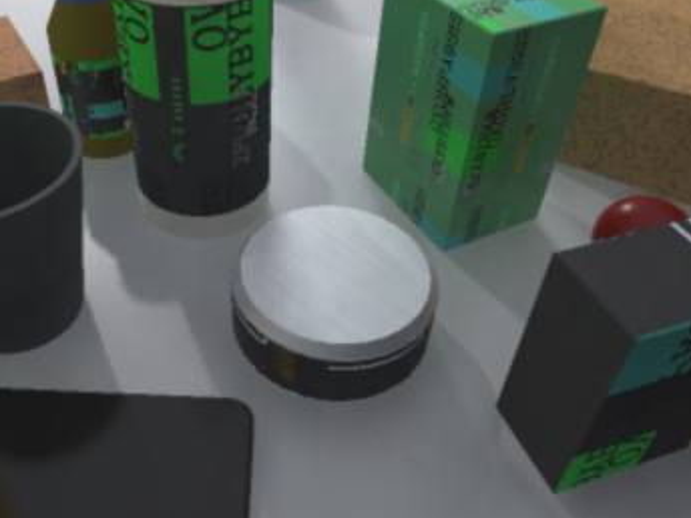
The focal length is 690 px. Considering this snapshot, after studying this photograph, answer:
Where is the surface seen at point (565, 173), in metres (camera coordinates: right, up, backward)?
(0.122, 0.050, -0.404)

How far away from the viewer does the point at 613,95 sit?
371 millimetres

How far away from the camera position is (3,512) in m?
0.229

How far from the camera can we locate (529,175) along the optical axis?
343 millimetres

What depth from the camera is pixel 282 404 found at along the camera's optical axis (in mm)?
279

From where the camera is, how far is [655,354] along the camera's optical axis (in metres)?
0.217

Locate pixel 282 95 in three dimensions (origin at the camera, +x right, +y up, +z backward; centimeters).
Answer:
(-4.2, 10.8, -44.1)

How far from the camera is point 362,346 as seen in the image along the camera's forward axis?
0.260m

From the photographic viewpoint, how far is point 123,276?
0.318 meters

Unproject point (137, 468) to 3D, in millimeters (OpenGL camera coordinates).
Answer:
(-74, -73, -245)

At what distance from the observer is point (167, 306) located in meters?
0.308

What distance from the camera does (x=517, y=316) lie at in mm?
325
